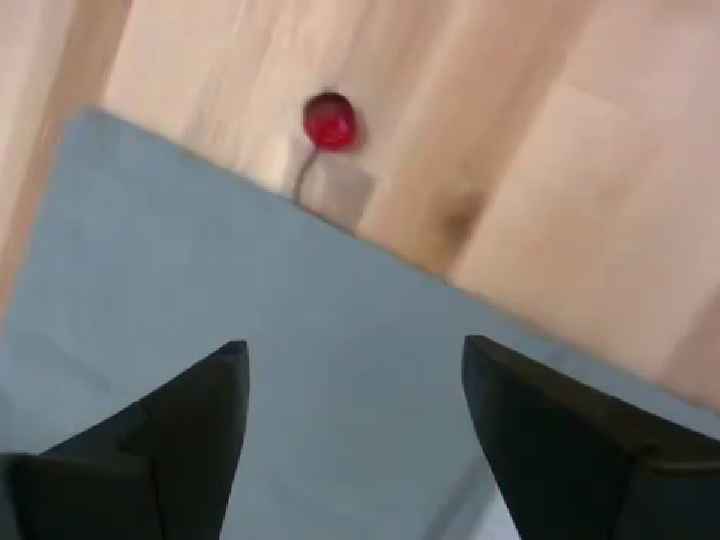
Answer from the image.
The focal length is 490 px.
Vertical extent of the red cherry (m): 0.017
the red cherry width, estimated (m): 0.021
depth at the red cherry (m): 0.186
